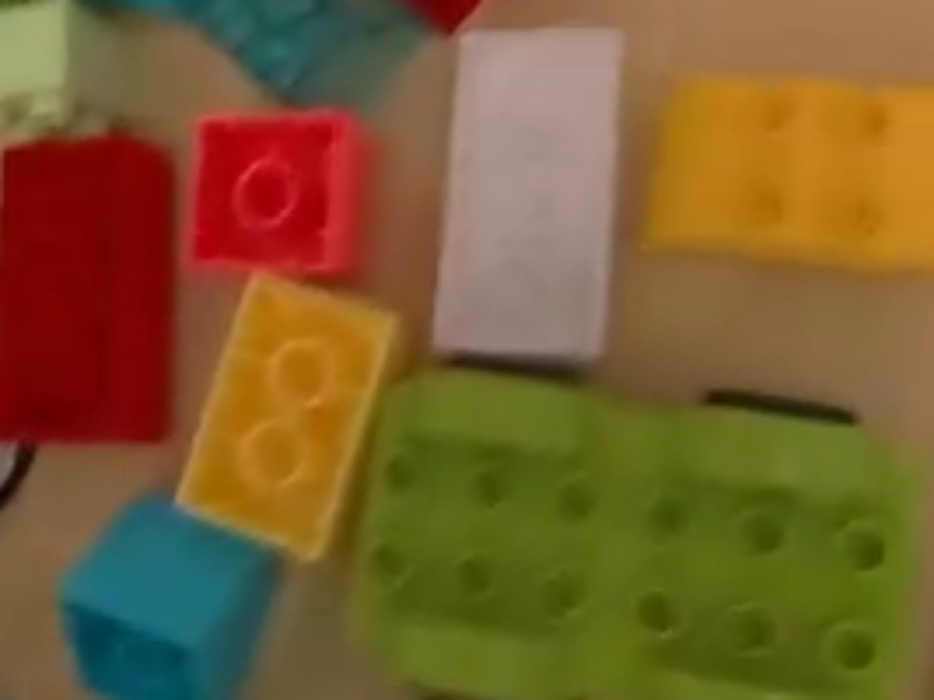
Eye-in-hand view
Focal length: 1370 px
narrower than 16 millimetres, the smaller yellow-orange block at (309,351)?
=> nope
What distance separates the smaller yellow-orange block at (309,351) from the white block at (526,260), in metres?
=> Around 0.045 metres, point to point.
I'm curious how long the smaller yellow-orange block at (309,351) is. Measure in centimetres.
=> Around 4.9 centimetres long.
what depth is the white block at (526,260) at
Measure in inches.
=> Maybe 10.3 inches.
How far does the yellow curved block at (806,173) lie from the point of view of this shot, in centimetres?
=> The depth is 24.3 centimetres.
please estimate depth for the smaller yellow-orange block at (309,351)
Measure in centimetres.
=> 26.3 centimetres or so.
